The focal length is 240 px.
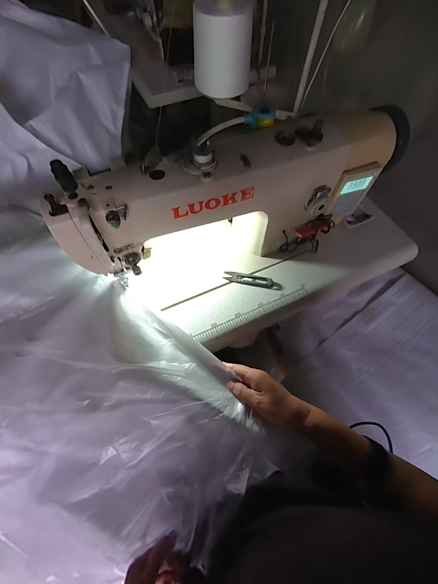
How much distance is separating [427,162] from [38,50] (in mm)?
1274

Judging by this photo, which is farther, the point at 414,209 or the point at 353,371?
the point at 414,209

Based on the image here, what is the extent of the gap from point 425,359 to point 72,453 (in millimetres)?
821

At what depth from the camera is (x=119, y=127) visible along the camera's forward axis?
2.953 feet

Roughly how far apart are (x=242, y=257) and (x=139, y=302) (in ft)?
0.764

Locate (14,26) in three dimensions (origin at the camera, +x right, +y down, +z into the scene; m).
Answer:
(-0.680, -0.883, 0.807)

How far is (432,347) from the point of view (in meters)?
0.659

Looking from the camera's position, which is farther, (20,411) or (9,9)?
(9,9)

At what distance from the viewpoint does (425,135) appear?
70.8 centimetres

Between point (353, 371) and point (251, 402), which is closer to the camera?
point (251, 402)

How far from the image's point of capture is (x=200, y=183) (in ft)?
1.080

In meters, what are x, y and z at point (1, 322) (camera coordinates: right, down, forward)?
(-0.387, 0.054, 0.431)

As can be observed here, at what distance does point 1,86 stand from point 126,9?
821 mm

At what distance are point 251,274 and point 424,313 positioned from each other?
1.863 ft

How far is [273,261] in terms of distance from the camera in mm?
531

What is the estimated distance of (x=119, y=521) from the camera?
34.6 cm

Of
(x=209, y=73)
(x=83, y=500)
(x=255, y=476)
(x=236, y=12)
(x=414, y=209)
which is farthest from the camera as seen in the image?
(x=414, y=209)

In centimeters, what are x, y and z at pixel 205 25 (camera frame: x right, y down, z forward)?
(-3.2, -62.5, 56.9)

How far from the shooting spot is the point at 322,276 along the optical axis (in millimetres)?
519

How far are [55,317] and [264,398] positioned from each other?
1.285 feet

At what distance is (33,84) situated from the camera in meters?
0.822

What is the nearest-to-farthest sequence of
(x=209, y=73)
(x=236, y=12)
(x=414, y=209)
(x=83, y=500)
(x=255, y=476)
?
1. (x=83, y=500)
2. (x=255, y=476)
3. (x=236, y=12)
4. (x=209, y=73)
5. (x=414, y=209)

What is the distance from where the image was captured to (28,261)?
0.467 meters
